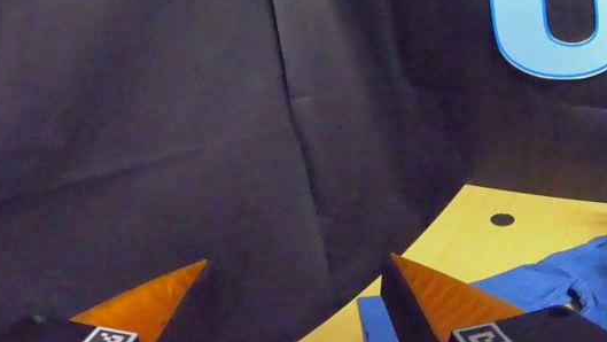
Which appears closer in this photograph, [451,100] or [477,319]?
[477,319]

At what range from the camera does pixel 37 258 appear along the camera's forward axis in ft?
1.825

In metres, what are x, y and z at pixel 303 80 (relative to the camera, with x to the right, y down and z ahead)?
(0.000, -0.230, 0.805)

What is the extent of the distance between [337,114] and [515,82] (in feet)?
1.383

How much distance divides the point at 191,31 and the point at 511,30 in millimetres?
645

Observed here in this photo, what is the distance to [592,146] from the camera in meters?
0.606

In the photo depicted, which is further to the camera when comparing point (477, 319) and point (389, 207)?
point (389, 207)

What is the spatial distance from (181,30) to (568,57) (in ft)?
2.528

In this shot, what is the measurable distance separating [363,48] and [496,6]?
344 millimetres

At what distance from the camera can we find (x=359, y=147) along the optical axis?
916 millimetres

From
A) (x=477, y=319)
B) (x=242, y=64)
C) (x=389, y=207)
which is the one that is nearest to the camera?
(x=477, y=319)

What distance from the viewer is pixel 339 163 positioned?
2.967ft

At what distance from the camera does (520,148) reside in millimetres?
726

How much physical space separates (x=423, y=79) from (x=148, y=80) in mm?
597

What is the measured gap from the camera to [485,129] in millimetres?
757

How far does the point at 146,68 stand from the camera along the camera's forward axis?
24.18 inches

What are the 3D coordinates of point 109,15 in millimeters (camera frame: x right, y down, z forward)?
(-361, -307, 547)

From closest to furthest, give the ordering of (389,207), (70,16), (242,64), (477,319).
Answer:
(477,319)
(70,16)
(242,64)
(389,207)

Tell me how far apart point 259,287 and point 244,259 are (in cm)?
10.2

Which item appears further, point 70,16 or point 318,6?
point 318,6

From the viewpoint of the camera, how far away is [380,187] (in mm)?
977

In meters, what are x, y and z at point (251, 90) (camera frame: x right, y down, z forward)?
(-0.109, -0.191, 0.748)

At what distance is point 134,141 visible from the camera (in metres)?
0.633
